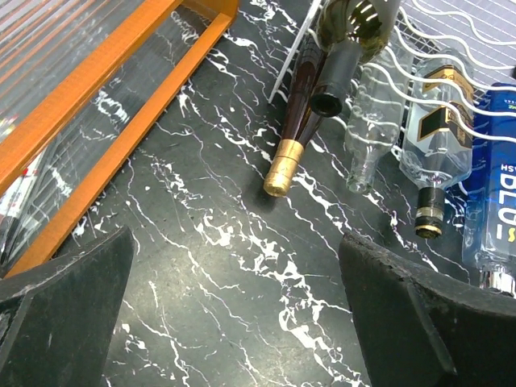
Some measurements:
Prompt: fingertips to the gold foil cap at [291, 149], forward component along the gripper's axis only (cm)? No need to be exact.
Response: Approximately 21 cm.

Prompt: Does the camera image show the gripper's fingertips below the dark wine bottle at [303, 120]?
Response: Yep.

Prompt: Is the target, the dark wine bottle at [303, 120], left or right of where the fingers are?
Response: Right.

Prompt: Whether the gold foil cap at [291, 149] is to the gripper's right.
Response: Yep.

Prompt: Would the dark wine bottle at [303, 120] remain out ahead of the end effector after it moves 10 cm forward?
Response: Yep.

